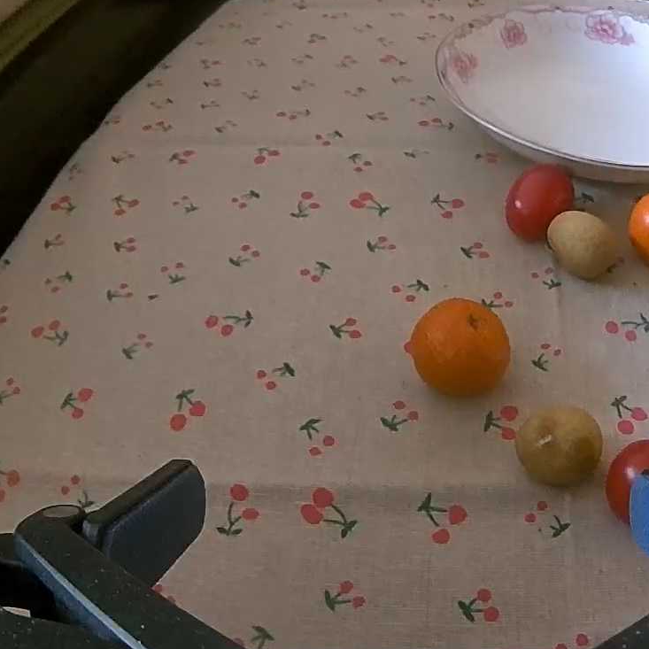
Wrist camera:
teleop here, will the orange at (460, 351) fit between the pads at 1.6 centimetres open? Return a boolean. false
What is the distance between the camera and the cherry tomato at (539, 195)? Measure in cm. Around 28 centimetres.
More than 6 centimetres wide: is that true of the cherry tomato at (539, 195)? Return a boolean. false
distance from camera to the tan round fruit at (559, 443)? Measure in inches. 8 inches or so.
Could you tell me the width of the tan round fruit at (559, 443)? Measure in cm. 3 centimetres, roughly.
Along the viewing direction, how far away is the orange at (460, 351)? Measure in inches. That's 9 inches.
